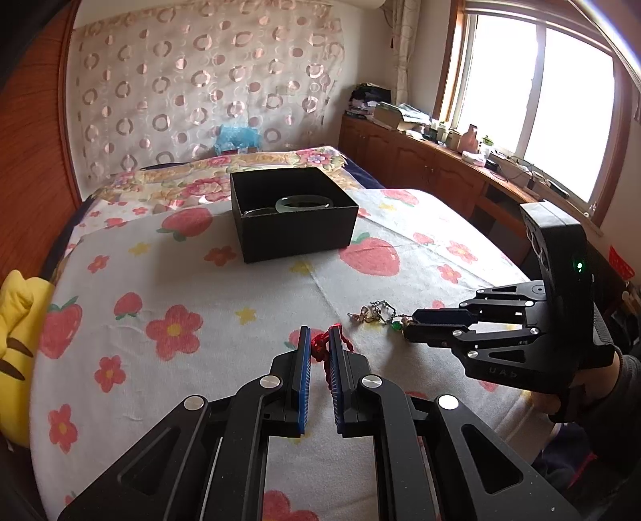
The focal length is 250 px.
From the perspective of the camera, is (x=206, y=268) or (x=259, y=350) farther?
(x=206, y=268)

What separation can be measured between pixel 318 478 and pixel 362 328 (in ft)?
0.434

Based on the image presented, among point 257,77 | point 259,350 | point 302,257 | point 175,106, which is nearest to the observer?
point 259,350

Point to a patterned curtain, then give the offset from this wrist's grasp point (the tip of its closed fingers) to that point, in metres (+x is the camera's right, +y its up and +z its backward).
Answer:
[200, 80], offset (-0.917, 1.499, -1.154)

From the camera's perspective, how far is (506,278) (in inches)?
11.93

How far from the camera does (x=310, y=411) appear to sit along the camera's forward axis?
15.3cm

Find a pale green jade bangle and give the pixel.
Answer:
(303,201)

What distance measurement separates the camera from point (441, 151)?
4.140 feet

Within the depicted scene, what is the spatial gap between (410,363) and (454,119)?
220.6 cm

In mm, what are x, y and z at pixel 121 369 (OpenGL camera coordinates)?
(-164, -80, -142)

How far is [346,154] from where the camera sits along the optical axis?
2.136 meters

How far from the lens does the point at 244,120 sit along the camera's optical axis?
1.706 m

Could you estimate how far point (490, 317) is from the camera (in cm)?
17.6

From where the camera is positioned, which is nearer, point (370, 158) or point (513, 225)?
point (513, 225)

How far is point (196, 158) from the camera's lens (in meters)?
1.714

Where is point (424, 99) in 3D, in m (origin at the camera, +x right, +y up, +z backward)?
(0.891, 1.475, -1.588)

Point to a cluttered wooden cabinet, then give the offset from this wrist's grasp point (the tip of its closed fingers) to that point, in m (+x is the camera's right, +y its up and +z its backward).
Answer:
(440,160), offset (0.751, 0.735, -1.158)

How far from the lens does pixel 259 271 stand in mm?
249

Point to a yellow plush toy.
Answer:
(17, 344)

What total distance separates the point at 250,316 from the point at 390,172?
5.926 ft

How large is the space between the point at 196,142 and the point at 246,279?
78.19 inches
